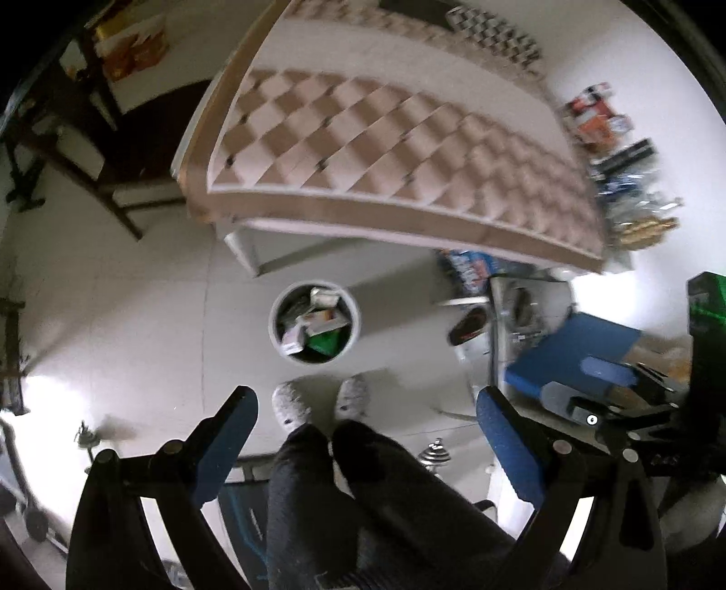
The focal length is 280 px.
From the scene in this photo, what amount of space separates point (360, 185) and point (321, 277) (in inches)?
28.73

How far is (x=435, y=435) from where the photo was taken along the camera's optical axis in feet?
3.511

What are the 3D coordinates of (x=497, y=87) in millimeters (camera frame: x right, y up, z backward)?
(309, 521, -451)

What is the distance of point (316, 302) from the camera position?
76.2 cm

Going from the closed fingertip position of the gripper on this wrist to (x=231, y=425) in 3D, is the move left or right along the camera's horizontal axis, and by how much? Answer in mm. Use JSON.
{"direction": "left", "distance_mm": 57}

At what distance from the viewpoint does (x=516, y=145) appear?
41.7cm

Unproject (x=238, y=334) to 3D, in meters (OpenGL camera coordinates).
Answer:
(-0.460, -0.101, -0.911)

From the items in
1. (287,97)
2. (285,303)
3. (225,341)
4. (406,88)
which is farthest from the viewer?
(225,341)

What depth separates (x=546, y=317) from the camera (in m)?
0.754

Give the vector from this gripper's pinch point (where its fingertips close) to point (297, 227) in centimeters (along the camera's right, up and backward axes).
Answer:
(-9.4, 14.1, -22.5)

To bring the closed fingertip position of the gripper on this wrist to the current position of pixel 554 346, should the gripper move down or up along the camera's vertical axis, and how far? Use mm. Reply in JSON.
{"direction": "down", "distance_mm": 81}

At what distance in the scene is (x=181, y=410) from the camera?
0.806m

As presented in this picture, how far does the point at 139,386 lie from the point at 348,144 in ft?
3.595

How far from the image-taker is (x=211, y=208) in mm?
287

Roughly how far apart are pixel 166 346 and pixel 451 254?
115.5 cm

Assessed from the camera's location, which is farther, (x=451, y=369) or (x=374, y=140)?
(x=451, y=369)

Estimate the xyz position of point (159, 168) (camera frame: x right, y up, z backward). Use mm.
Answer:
(-554, 367, -511)

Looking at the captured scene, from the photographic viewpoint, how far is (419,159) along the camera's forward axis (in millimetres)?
340

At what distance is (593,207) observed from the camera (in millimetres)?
487

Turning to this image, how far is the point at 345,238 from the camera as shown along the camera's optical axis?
106.9 cm

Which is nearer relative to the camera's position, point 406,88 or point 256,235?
point 406,88

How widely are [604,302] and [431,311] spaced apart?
695mm

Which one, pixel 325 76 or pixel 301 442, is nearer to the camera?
pixel 325 76

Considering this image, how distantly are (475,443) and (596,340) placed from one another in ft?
2.555

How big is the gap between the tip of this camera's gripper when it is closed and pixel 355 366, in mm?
905

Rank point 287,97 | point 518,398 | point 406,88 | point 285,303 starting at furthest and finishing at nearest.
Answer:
point 285,303
point 518,398
point 406,88
point 287,97

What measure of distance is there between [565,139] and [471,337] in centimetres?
87.5
